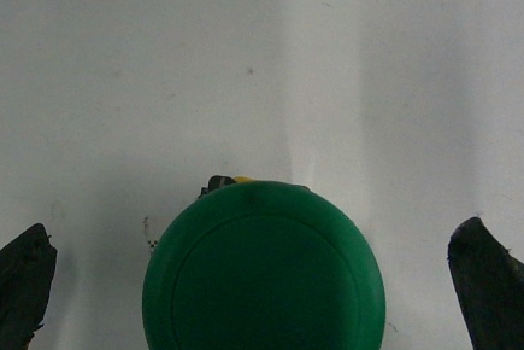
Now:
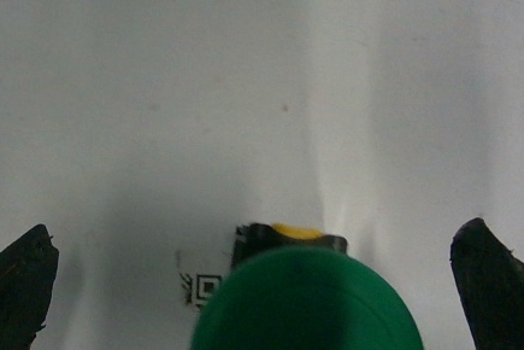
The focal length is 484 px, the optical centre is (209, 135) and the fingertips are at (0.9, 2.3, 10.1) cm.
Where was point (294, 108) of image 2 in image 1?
[259, 71]
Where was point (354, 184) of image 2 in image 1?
[322, 144]
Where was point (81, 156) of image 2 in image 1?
[44, 126]
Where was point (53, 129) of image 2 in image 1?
[14, 100]
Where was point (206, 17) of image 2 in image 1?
out of view
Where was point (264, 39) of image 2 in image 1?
[228, 3]
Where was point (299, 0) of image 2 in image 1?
out of view
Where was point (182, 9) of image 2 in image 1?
out of view
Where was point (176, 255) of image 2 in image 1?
[144, 222]
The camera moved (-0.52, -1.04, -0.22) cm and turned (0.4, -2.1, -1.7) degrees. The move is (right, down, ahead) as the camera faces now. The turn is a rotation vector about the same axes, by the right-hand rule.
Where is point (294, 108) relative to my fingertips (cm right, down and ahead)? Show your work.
Same point in image 1: (259, 71)
Lens distortion: small
Corrected for the turn = (259, 71) rotated by (-0.4, 2.1, 1.7) degrees = (279, 76)
Disparity in y = 76 - 108 = -32 px
Pixels from centre = 76 - 135 = -59 px
Depth = (focal length × move down - pixels from centre × move ahead) / disparity = (484 × (-1.04) - (-59) × (-0.22)) / (-32) = (-503.36 - 12.98) / (-32) = -516.34 / (-32) = 16.1 cm
Right of the camera = (x - centre x) × depth / focal length = (294 - 209) × 16.1 / 484 = 2.8 cm
Down from the camera = (y - centre y) × depth / focal length = (108 - 135) × 16.1 / 484 = -0.9 cm
Offset = (right, down, depth) - fingertips = (2.8, -0.9, 16.1) - (0.9, 2.3, 10.1) = (1.9, -3.2, 6.0) cm
Between the fingers? no
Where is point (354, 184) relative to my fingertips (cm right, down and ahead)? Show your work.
Same point in image 1: (322, 144)
Lens distortion: small
Corrected for the turn = (322, 144) rotated by (-0.4, 2.1, 1.7) degrees = (341, 151)
Disparity in y = 151 - 184 = -33 px
Pixels from centre = 151 - 135 = 16 px
Depth = (focal length × move down - pixels from centre × move ahead) / disparity = (484 × (-1.04) - 16 × (-0.22)) / (-33) = (-503.36 - (-3.52)) / (-33) = -499.84 / (-33) = 15.1 cm
Right of the camera = (x - centre x) × depth / focal length = (354 - 209) × 15.1 / 484 = 4.5 cm
Down from the camera = (y - centre y) × depth / focal length = (184 - 135) × 15.1 / 484 = 1.5 cm
Offset = (right, down, depth) - fingertips = (4.5, 1.5, 15.1) - (0.9, 2.3, 10.1) = (3.6, -0.8, 5.0) cm
Between the fingers? no
